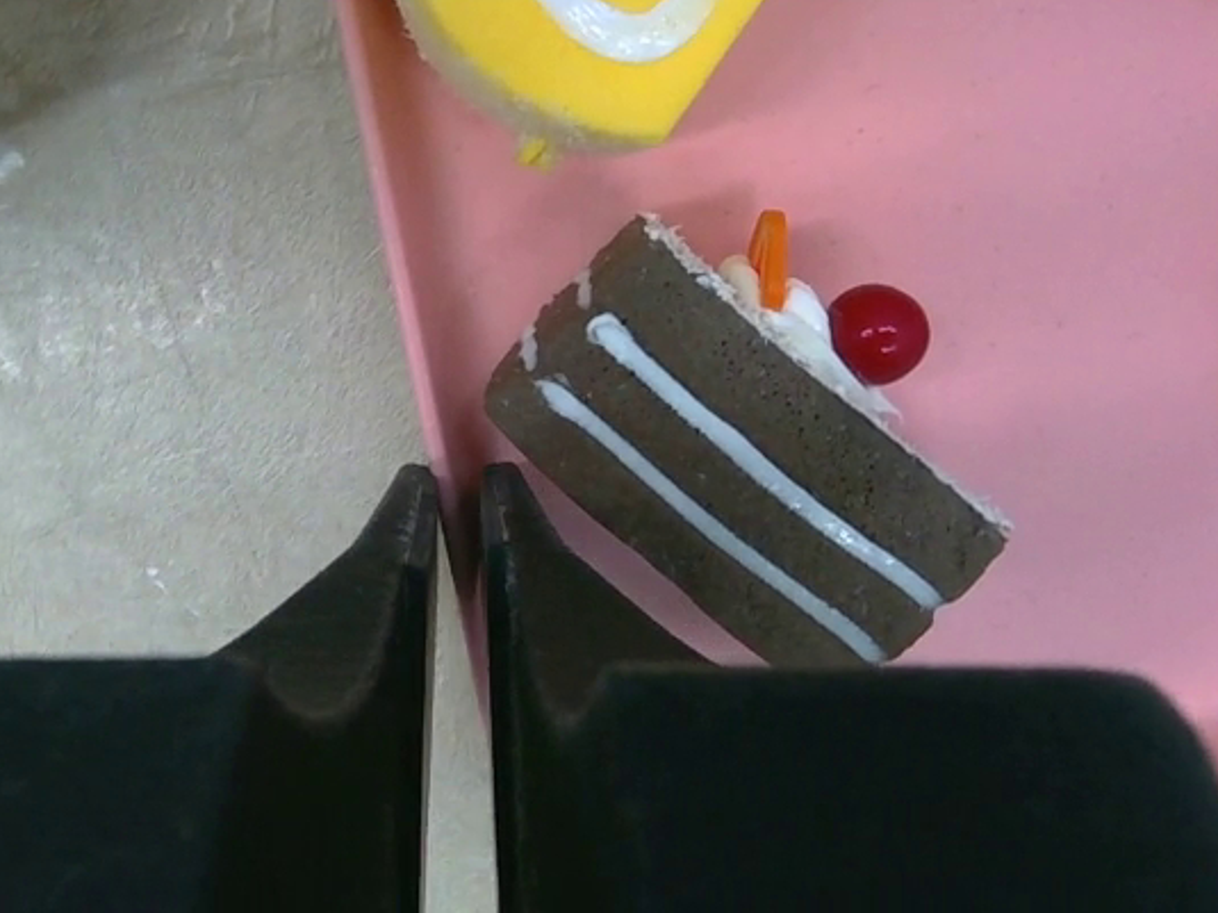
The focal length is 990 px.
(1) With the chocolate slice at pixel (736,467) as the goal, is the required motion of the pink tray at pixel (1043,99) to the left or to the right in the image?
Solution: left
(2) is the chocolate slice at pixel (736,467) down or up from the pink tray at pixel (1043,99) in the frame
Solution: down
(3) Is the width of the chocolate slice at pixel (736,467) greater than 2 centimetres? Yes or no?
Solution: yes
